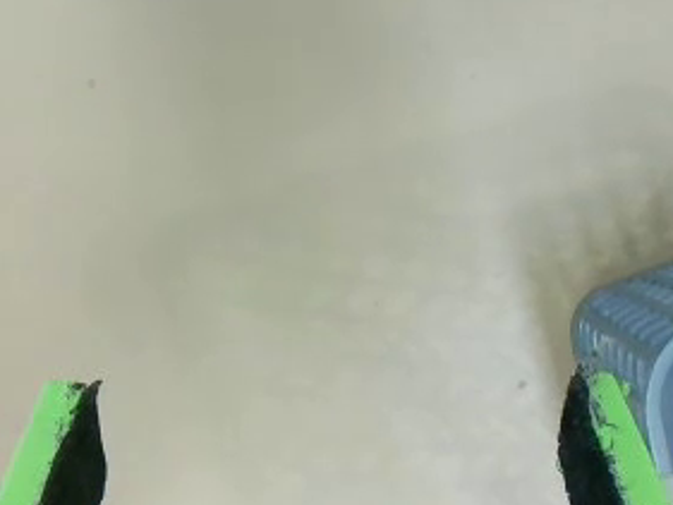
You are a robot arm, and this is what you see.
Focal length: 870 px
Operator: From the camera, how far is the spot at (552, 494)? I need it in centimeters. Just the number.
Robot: 36.4
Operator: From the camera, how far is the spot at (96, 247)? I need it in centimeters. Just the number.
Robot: 35.5
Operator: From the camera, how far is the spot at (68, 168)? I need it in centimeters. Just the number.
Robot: 35.1
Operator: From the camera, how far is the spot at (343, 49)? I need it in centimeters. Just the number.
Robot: 34.4
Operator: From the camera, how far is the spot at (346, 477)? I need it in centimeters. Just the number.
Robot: 36.4
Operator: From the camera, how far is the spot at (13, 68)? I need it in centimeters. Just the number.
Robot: 34.6
